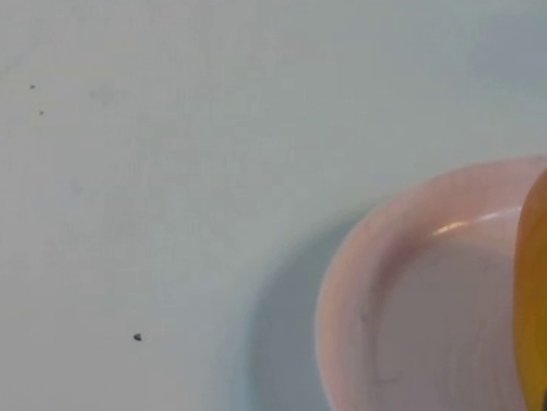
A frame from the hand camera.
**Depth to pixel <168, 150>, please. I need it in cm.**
36 centimetres

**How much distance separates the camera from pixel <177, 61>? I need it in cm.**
42 centimetres

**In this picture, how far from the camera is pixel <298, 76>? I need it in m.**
0.41 metres

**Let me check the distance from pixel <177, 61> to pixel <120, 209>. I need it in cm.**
11 centimetres

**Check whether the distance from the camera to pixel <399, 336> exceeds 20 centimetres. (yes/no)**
yes

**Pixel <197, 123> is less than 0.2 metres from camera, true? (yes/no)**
no

